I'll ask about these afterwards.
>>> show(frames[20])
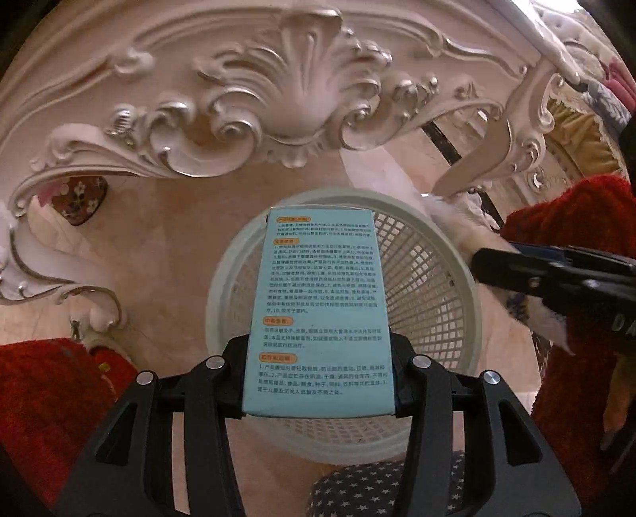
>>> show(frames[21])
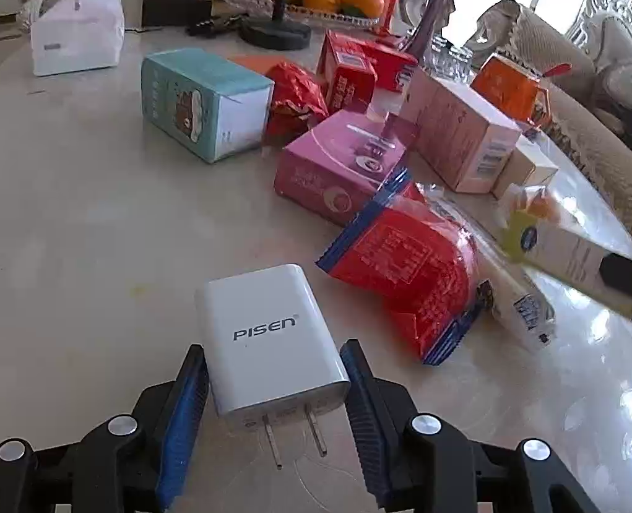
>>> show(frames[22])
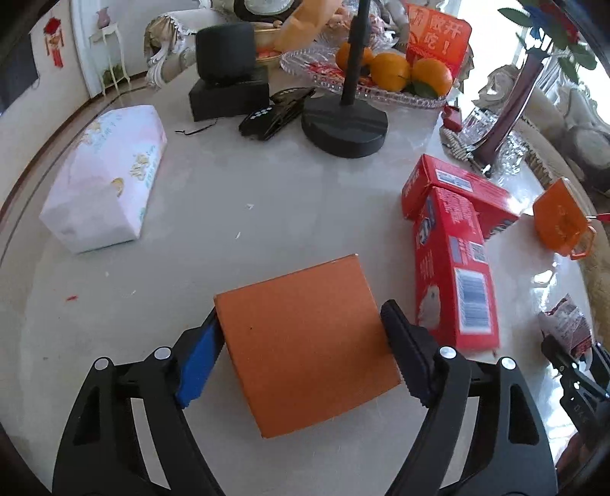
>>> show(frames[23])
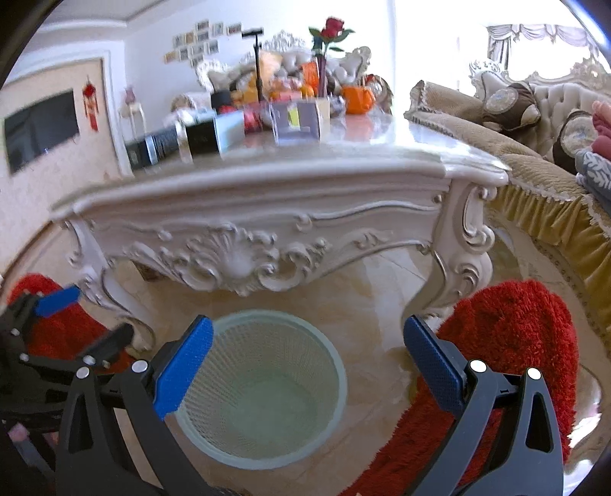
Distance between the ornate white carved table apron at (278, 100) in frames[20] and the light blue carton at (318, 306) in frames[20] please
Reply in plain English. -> A straight line from the ornate white carved table apron at (278, 100) in frames[20] to the light blue carton at (318, 306) in frames[20] would be 127mm long.
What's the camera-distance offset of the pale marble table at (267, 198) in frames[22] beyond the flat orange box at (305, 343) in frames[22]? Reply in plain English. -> The extra depth of the pale marble table at (267, 198) in frames[22] over the flat orange box at (305, 343) in frames[22] is 88mm.
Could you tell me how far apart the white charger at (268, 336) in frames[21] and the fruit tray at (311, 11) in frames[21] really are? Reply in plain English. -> Straight-line distance, the white charger at (268, 336) in frames[21] to the fruit tray at (311, 11) in frames[21]: 555mm.
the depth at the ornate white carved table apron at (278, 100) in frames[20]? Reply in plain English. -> From the look of it, the ornate white carved table apron at (278, 100) in frames[20] is 129mm from the camera.
